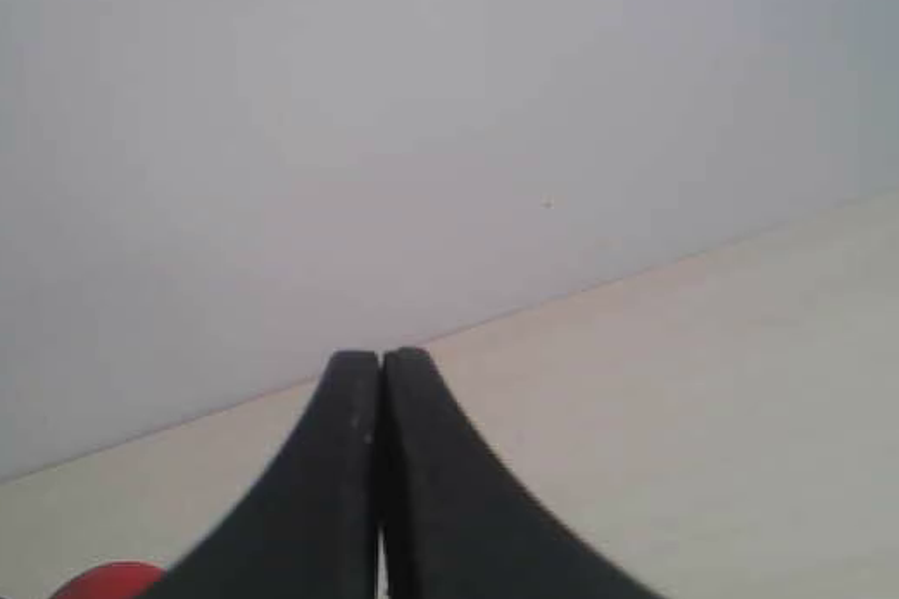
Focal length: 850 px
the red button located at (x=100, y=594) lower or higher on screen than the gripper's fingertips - lower
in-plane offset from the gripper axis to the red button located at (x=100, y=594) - left by 12.8 cm, down by 25.6 cm
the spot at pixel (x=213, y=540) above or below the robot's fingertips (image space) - below
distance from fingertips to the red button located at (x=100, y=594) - 35.8 cm
